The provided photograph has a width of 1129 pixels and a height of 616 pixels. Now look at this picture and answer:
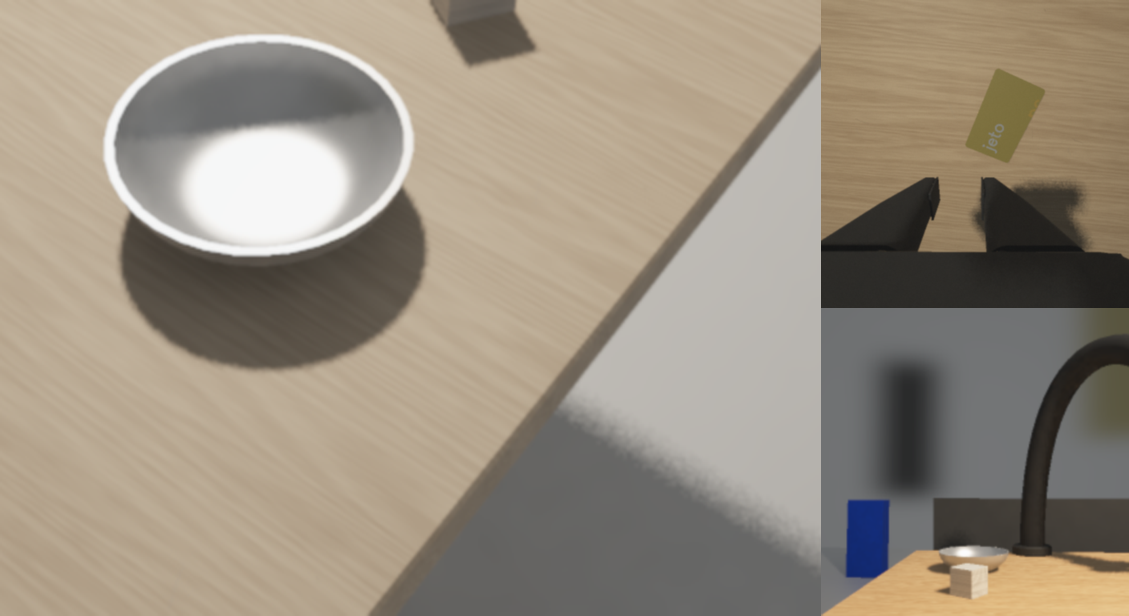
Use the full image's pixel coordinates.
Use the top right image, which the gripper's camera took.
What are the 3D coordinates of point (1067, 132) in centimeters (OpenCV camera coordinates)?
(10.0, -2.3, 18.7)

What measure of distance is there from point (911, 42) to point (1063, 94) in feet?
0.507

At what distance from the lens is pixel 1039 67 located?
0.545 ft

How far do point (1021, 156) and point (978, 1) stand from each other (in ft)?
0.495

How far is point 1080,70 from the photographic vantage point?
16.6 centimetres

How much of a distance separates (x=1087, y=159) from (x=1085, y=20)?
134 mm

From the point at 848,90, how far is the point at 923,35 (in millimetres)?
95

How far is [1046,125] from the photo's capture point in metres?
0.185

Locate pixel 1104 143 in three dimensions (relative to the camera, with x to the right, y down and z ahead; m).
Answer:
(0.141, -0.012, 0.189)

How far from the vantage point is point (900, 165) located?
0.682 feet

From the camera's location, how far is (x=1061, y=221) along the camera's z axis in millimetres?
227

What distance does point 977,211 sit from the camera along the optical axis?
22.6cm

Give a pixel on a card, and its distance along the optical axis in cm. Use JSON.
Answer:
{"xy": [1004, 115], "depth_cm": 18.2}

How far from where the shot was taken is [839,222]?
0.793ft

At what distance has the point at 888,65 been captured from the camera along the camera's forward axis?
171mm
